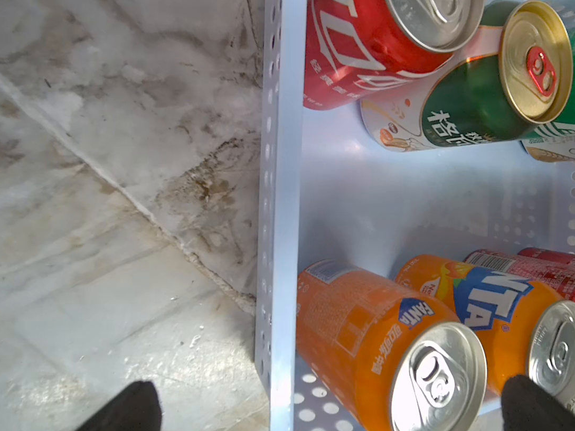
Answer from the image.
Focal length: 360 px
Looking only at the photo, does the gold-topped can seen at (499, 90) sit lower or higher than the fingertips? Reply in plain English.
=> The gold-topped can seen at (499, 90) is higher in the photo.
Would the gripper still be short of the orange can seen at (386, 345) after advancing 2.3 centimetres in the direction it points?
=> Yes
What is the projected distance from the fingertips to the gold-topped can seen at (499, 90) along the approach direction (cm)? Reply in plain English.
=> About 10 centimetres, forward only.
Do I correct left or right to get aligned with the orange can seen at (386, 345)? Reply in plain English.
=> From what I can see, right.
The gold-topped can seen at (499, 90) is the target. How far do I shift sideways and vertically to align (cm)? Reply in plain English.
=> Just 8 centimetres to the right and 5 centimetres up.
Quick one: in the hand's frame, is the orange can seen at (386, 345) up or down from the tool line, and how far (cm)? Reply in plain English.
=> In the gripper's own frame, the vertical correction needed to align with the orange can seen at (386, 345) is 3 centimetres down.
